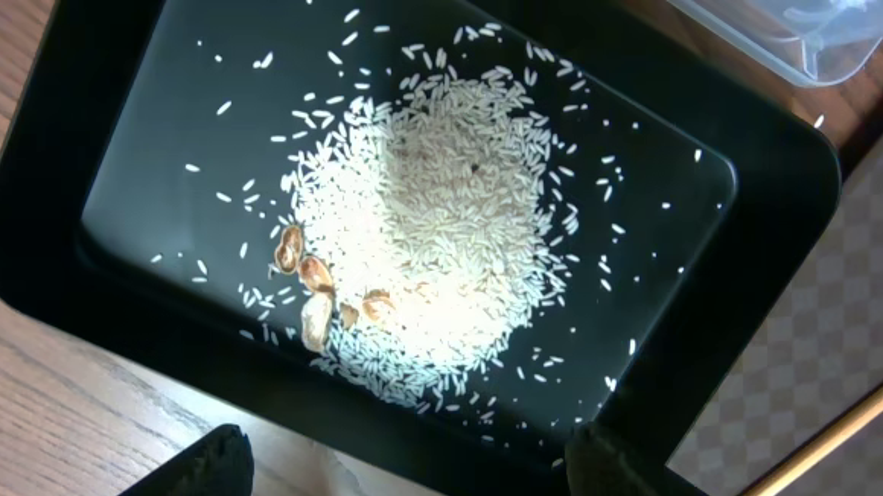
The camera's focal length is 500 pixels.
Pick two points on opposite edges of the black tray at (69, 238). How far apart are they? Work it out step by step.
Actual size ≈ 26.9 cm
Edge pixels: (41, 49), (746, 340)
Apparent size = √((746 - 41)² + (340 - 49)²) = 763 px
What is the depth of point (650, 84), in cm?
19.3
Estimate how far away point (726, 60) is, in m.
0.206
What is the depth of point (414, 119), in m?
0.202
